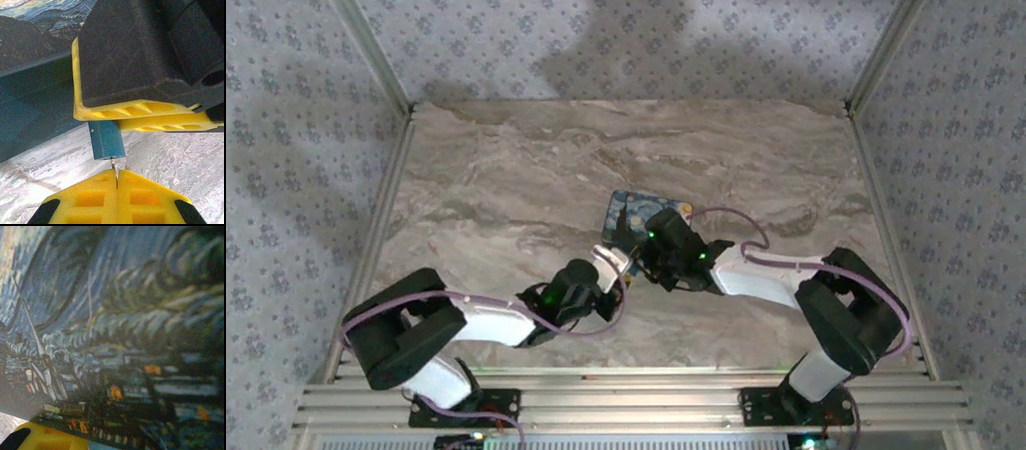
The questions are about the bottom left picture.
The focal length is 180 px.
(1) Please compare point column 16, row 420 and point column 18, row 439 and say which is nearer to the camera.
Solution: point column 18, row 439
(2) farther from camera: point column 9, row 419 or point column 14, row 438?
Solution: point column 9, row 419
(3) Please estimate how far point column 18, row 439 lies from point column 43, row 434. In cm, please. Digits only.
Solution: 0.8
(4) What's the distance from my viewpoint to point column 42, row 435 in cm? Digits only.
Solution: 5.8
(5) camera to point column 69, row 435 distance pls
In cm, please. Digits only.
Solution: 5.8
